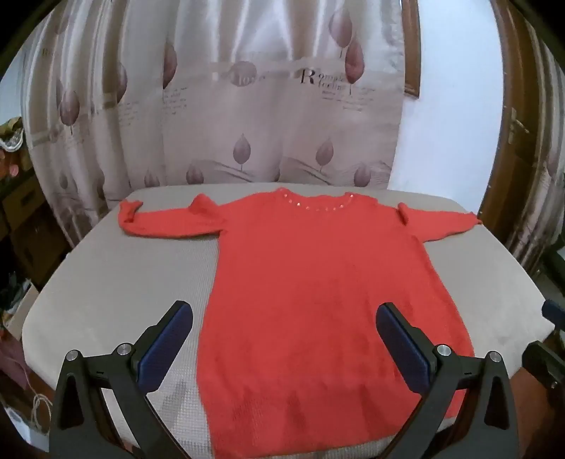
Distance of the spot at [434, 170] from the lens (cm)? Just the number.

59.8

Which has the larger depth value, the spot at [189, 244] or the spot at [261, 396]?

spot at [189, 244]

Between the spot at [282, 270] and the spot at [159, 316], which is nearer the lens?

spot at [159, 316]

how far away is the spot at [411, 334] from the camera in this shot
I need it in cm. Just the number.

7.2

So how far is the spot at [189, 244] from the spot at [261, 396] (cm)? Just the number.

28.7

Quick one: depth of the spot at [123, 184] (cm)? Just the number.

57.2

